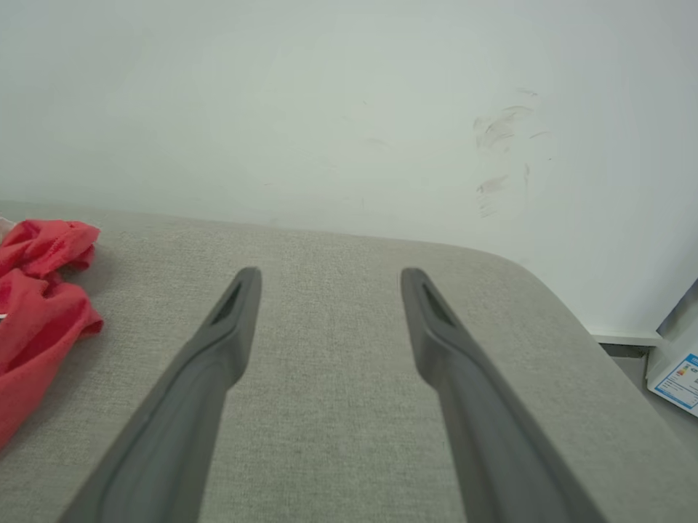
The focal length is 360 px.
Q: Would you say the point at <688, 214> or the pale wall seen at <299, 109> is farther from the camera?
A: point at <688, 214>
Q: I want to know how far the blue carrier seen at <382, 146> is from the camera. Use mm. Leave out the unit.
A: Not in frame.
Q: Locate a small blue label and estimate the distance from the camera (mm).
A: <691, 380>, 704 mm
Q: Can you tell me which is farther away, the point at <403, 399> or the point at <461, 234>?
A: point at <461, 234>
